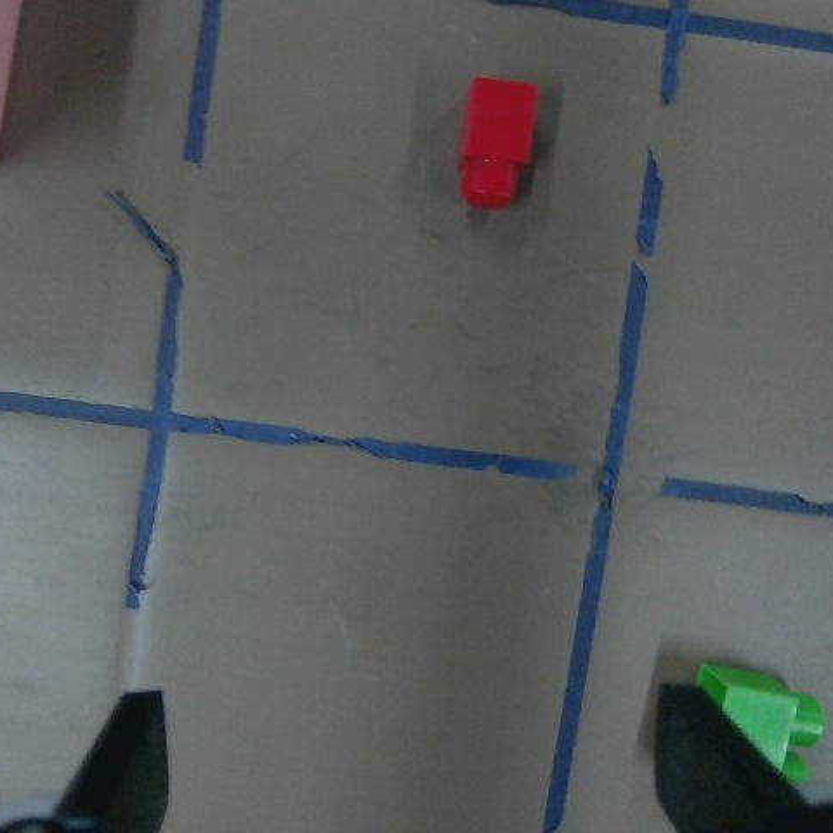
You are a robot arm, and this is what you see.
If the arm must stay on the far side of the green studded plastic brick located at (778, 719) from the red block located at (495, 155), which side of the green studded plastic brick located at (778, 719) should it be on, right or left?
Right.
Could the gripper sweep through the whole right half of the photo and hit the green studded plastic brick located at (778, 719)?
Yes.
